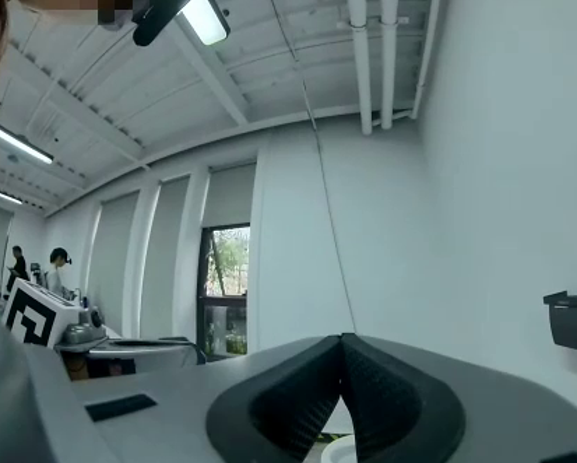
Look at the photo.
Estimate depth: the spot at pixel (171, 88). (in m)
1.78 meters

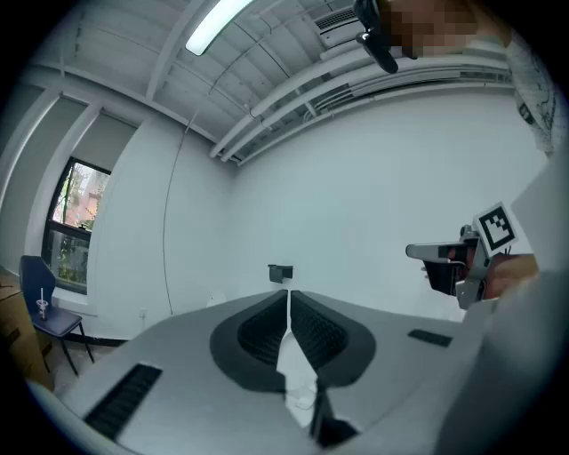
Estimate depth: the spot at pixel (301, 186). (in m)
1.17 meters

